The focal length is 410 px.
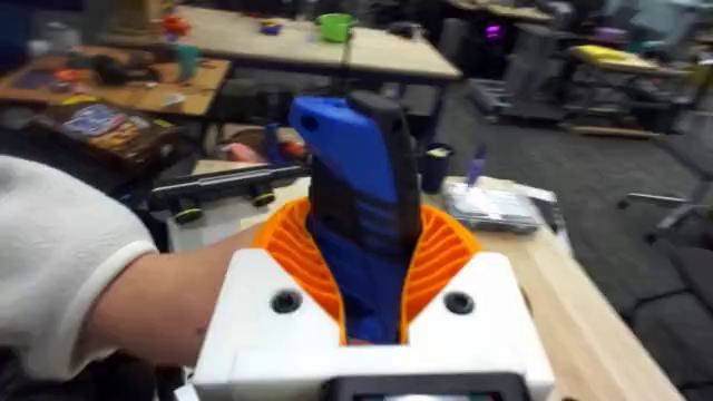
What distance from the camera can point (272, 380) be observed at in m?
0.096

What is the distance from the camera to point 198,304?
18.5 cm

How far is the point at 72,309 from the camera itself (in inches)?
7.48
